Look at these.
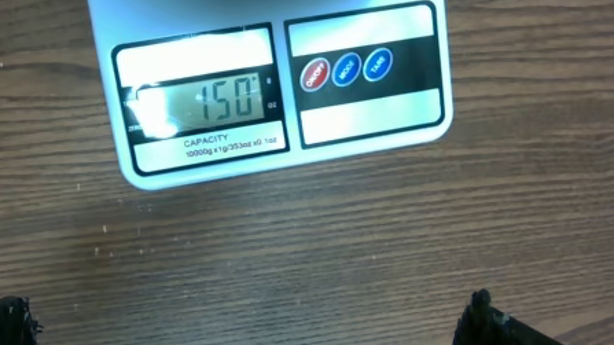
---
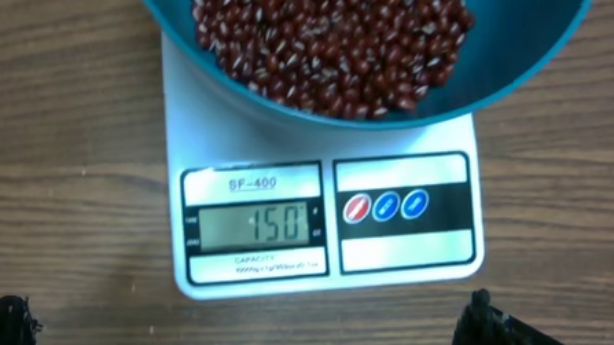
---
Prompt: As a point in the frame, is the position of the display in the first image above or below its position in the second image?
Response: above

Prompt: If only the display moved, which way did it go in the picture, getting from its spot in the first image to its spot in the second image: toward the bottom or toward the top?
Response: toward the bottom

